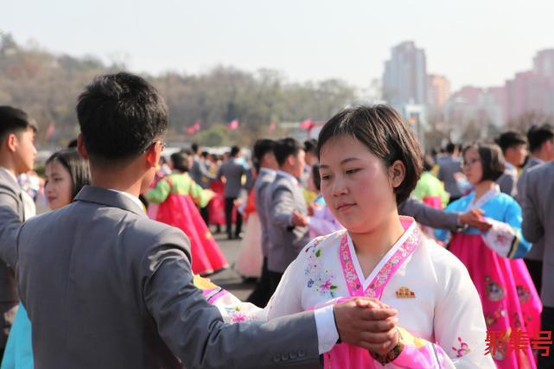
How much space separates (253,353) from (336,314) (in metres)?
0.23

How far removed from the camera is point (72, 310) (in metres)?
1.90

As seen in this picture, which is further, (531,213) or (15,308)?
(531,213)

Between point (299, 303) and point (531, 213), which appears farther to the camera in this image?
point (531, 213)

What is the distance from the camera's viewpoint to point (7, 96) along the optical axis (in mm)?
62281

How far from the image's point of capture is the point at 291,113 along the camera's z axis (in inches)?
2741

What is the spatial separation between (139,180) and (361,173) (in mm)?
659

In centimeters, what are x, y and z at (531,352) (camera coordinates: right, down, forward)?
(146, 96, 398)

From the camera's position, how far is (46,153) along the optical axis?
145 ft

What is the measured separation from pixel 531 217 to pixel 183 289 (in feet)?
10.0

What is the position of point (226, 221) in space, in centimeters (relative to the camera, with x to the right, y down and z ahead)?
(-98, 73, 1360)

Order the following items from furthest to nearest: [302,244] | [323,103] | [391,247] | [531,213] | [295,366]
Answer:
[323,103]
[302,244]
[531,213]
[391,247]
[295,366]

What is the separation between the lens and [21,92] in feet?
208

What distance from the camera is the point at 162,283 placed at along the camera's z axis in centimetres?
178

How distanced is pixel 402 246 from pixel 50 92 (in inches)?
2625

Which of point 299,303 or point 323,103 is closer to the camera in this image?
point 299,303

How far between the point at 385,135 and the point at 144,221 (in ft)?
2.53

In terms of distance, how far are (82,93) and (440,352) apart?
48.9 inches

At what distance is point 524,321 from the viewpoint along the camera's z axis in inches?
185

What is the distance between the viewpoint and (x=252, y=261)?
349 inches

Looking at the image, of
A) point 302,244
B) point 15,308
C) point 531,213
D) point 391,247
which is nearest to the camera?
point 391,247

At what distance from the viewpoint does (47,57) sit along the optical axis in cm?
7588

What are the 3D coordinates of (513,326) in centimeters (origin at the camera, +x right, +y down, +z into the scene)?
(155, 93, 454)
